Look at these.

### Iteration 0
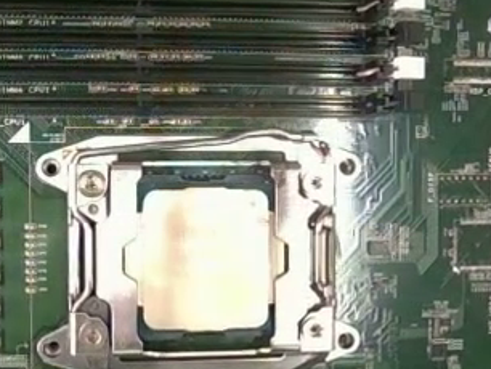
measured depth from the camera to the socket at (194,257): 20 cm

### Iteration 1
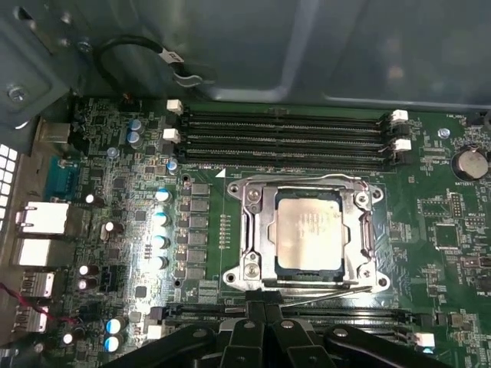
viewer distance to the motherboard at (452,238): 20 cm
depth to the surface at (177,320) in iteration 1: 17 cm
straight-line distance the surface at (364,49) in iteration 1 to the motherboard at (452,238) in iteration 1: 14 cm
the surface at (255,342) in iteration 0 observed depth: 20 cm
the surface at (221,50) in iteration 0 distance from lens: 20 cm
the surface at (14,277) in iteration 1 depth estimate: 16 cm
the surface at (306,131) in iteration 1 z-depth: 21 cm
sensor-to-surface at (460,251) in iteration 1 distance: 20 cm
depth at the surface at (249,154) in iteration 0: 20 cm
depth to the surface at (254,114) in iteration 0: 21 cm
